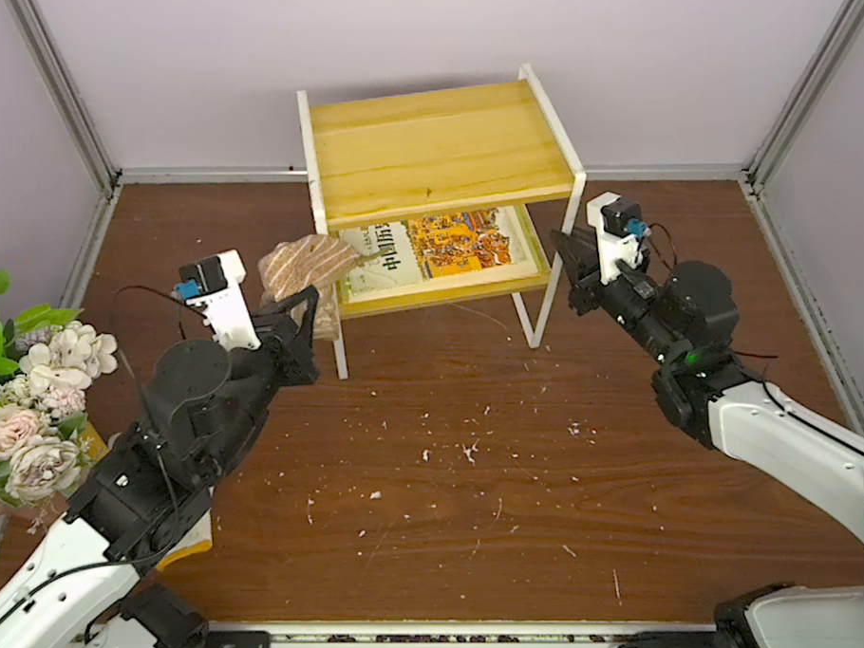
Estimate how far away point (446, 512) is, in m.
0.861
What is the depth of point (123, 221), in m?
1.196
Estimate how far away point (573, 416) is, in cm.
94.2
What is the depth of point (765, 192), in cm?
126.1
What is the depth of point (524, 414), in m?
0.947
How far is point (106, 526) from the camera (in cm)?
50.3
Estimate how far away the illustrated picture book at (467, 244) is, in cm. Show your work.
Real size ~ 14.8 cm
Edge pixels: (412, 249), (522, 240)
Size in pixels = sqrt((522 - 412)**2 + (249 - 240)**2) = 110 px
Focal length ~ 690 px
Depth = focal length * real size / size in pixels = 690 * 14.8 / 110 = 92.8 cm
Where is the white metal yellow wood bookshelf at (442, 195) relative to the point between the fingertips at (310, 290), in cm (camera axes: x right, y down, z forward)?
13.9, -10.0, 4.8
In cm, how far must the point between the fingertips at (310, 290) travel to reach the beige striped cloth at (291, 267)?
4.0
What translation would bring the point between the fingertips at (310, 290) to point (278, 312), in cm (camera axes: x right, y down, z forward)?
-2.2, 1.5, -6.6
